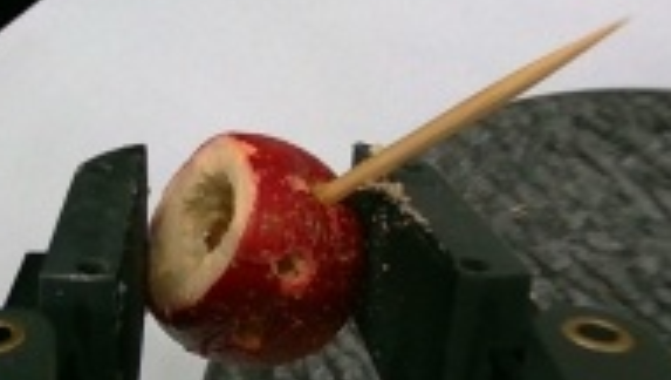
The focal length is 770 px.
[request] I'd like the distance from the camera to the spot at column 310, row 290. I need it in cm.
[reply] About 9.0 cm
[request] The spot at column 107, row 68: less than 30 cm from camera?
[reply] No
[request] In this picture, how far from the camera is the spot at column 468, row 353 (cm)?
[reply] About 7.7 cm
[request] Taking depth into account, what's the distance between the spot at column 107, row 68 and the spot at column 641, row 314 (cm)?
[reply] About 27.7 cm
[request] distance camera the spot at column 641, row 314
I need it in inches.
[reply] About 8.7 in
